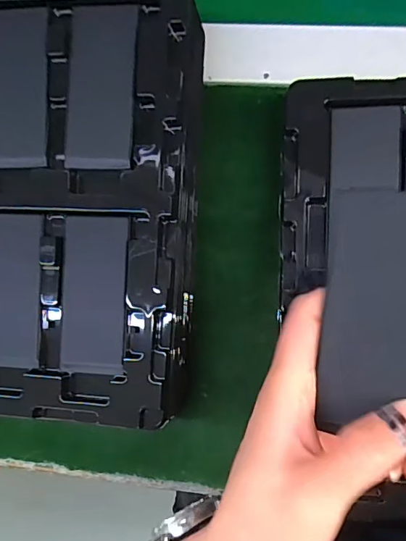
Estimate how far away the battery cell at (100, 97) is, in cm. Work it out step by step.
Opposite edges: (105, 6), (96, 170)
Physical span ≈ 10.2 cm
Span in pixels = √((105 - 96)² + (170 - 6)²) = 164 px
Focal length ≈ 450 px
Distance from the camera = focal length × physical span / span in pixels = 450 × 10.2 / 164 = 28.0 cm
